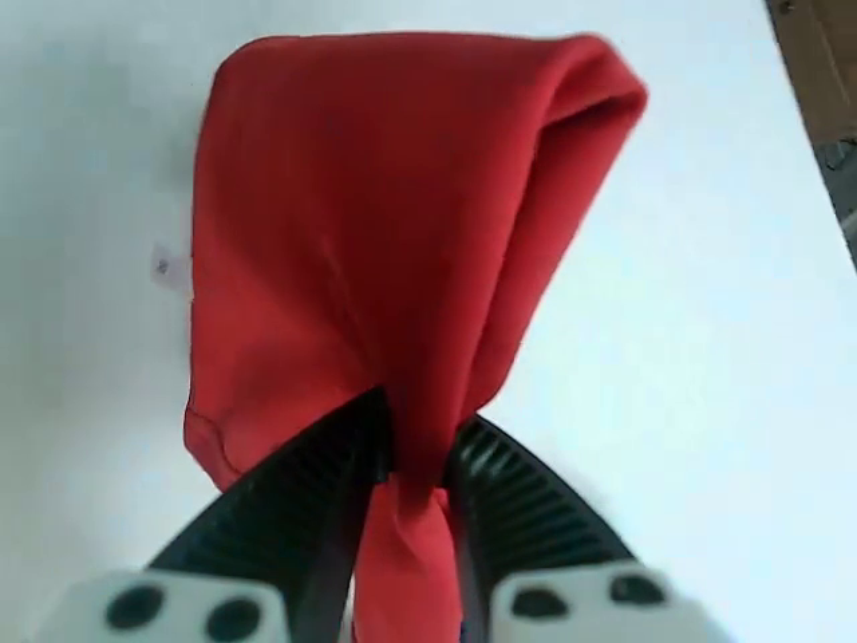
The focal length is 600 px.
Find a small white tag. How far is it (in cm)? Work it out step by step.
Position in the image: (170, 268)
Edge pixels: (167, 287), (180, 256)
Size in the image = √((180 − 167)² + (287 − 256)²) = 34 px
Actual size ≈ 1.5 cm
Depth = focal length × actual size ÷ size in the image = 600 × 1.5 ÷ 34 = 26.5 cm
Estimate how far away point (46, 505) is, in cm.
25.6
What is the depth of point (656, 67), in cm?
34.1
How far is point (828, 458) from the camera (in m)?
0.41
